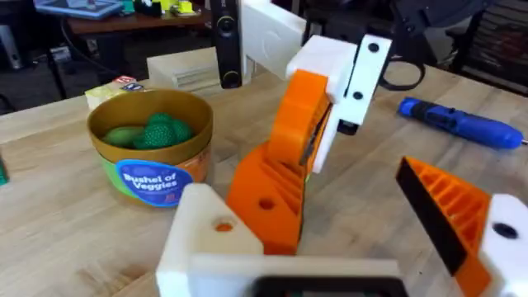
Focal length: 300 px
The blue screwdriver — depth?
A) 52.6 cm
B) 161.7 cm
C) 92.2 cm
-> A) 52.6 cm
The bucket — depth?
A) 8.2 cm
B) 16.0 cm
C) 31.2 cm
-> C) 31.2 cm
How wide should I open the fingers to get around the bucket?
A) 1.8 cm
B) 3.4 cm
C) 11.9 cm
D) 6.3 cm
-> C) 11.9 cm
Not the pixel distance, the real one: how far is the bucket located at x=151, y=173 from the blue screwdriver located at x=487, y=131?
A) 55.6 cm
B) 15.5 cm
C) 29.4 cm
-> A) 55.6 cm
